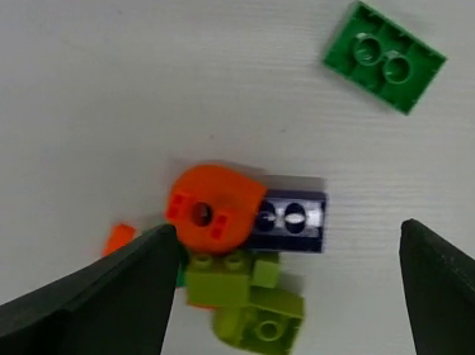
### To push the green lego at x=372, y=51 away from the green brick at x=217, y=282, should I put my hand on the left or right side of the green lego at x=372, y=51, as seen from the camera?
Left.

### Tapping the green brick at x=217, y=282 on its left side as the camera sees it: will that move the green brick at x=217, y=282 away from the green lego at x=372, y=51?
No.

